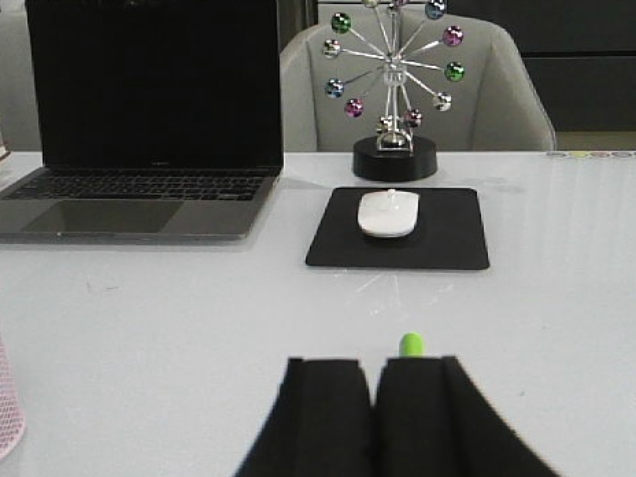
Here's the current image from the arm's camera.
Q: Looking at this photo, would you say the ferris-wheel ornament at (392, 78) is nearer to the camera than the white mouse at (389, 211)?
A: nope
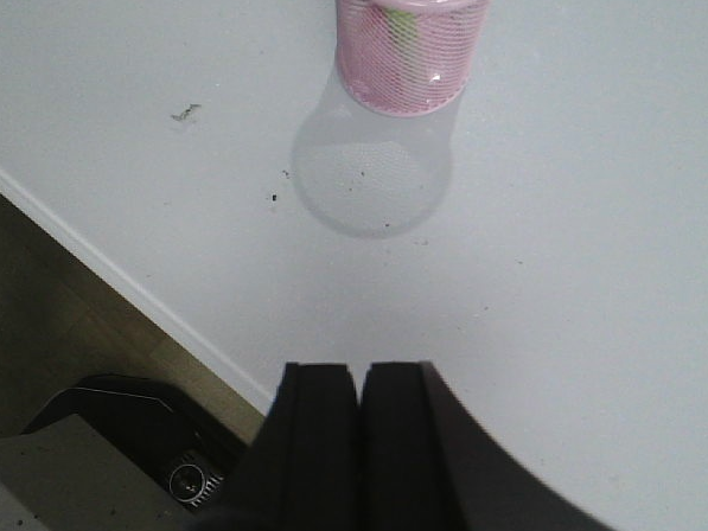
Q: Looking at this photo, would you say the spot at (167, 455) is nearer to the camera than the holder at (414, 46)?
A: nope
